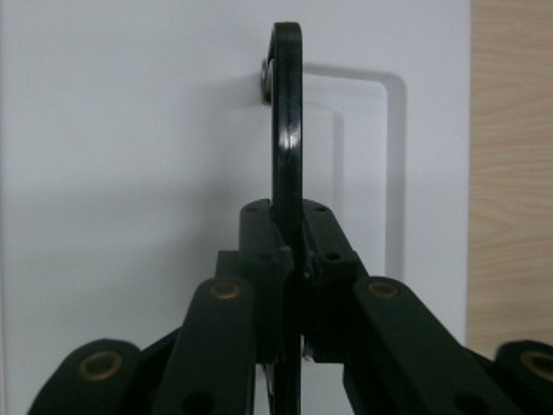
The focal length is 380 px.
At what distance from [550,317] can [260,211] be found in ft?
1.38

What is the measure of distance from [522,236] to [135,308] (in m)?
0.37

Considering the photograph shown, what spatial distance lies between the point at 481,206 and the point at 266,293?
1.139 feet

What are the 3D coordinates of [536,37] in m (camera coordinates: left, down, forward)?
(-0.246, -0.162, 0.374)

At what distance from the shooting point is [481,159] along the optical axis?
0.36 meters

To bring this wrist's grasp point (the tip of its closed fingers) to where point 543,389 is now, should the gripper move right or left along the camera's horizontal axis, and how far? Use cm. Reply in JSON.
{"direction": "right", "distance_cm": 3.8}

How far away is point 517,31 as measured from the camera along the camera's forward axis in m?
0.37

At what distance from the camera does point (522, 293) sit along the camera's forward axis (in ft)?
1.28

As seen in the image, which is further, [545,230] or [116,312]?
[545,230]

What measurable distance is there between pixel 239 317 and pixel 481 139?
1.195ft

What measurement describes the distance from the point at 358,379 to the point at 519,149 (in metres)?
0.38

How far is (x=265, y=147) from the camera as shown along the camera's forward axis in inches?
7.17

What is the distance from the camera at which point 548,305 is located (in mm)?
401

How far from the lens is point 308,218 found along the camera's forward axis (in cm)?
10.1

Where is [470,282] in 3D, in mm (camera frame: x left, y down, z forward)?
(-183, 71, 369)

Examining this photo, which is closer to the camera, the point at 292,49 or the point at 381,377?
the point at 381,377

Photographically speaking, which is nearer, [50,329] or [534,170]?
[50,329]

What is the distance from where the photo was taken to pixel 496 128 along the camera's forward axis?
36.7 centimetres

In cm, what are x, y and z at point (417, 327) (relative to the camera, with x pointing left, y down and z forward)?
(-2.4, 2.1, 6.6)

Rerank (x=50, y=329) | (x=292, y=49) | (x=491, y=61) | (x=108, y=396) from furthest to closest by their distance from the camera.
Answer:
(x=491, y=61), (x=50, y=329), (x=292, y=49), (x=108, y=396)

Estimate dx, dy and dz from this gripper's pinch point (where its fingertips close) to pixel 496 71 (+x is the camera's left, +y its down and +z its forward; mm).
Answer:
(-203, -133, 249)

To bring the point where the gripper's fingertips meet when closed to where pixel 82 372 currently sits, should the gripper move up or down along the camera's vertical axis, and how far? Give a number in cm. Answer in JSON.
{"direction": "down", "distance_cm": 1.8}

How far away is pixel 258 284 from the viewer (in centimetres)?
8.0

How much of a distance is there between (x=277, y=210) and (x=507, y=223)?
1.171 ft

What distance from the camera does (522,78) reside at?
37.2 cm

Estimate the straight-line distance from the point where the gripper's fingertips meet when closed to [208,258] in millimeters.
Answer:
75

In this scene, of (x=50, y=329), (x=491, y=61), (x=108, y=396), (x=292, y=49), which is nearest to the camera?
(x=108, y=396)
